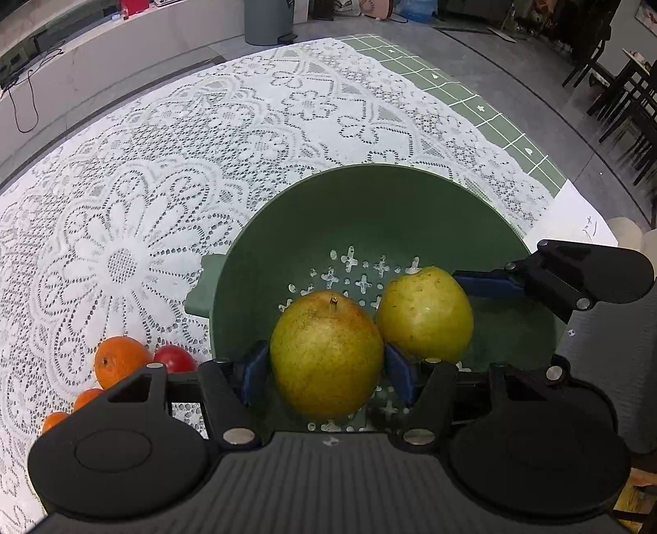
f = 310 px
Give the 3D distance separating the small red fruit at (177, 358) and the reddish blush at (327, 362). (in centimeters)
11.8
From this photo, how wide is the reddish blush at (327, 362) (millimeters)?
53
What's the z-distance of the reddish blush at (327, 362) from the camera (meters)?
0.120
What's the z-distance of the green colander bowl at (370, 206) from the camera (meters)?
0.210
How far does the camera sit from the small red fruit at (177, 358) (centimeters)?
17.9
